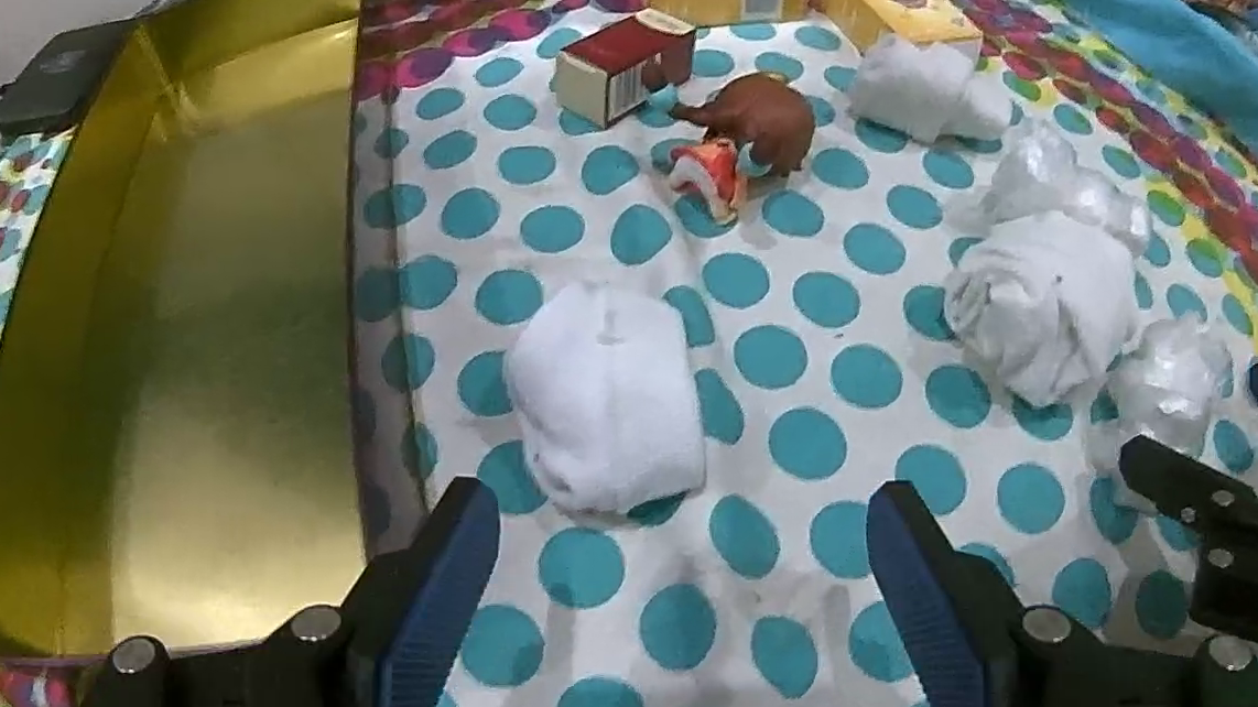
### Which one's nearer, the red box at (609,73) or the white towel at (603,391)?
The white towel

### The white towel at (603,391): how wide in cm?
~4.9cm

